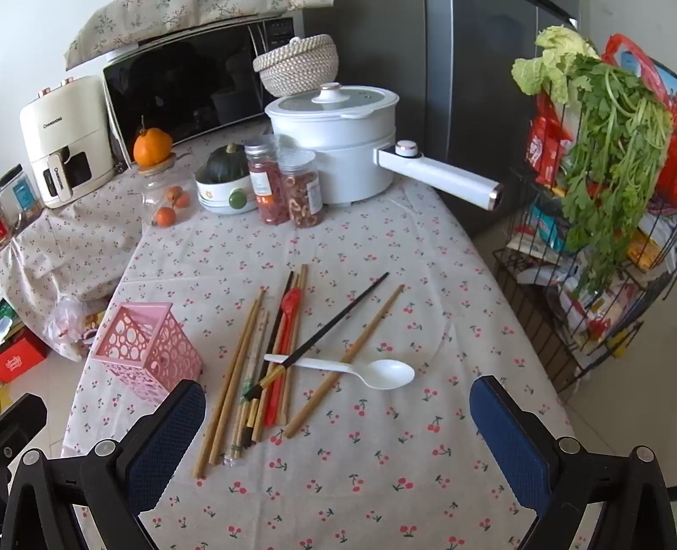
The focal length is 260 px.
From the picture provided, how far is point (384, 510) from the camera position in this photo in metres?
0.208

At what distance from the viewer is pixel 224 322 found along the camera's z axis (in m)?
0.377

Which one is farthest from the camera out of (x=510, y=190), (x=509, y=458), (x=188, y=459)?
(x=510, y=190)

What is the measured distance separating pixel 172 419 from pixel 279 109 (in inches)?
19.68

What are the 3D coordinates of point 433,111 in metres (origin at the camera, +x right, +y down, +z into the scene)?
(0.209, -0.385, 0.594)

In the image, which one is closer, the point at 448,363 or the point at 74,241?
the point at 448,363

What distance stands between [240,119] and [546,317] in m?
0.764

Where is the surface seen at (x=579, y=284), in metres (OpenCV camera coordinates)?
(0.314, 0.001, 0.320)

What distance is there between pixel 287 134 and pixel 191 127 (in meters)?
0.308

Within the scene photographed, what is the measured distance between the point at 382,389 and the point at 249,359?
0.491 feet

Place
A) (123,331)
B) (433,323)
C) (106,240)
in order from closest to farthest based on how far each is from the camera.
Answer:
(123,331) → (433,323) → (106,240)

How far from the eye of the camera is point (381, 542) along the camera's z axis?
0.186m

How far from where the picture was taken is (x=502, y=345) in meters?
0.314

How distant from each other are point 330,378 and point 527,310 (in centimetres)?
41.1

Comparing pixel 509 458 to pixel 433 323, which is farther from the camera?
pixel 433 323

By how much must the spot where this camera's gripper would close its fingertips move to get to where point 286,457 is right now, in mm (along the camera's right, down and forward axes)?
(-50, 123, 125)

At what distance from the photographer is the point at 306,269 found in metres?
0.435

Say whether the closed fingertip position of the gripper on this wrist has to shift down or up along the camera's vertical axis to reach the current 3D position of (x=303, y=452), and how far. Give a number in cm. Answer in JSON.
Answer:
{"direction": "down", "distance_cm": 11.8}

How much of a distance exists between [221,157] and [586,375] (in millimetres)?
808

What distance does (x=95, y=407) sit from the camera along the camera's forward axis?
28.1 centimetres

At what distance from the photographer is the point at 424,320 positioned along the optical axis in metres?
0.357

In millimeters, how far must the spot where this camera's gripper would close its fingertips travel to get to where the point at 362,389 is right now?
187

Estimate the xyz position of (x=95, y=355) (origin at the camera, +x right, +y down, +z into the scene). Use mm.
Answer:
(-234, 68, 225)

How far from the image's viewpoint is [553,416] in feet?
0.803

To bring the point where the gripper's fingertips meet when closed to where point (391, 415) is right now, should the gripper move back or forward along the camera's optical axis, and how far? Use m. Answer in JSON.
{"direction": "forward", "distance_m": 0.148}

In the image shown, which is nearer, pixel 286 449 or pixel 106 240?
pixel 286 449

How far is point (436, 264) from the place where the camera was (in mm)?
423
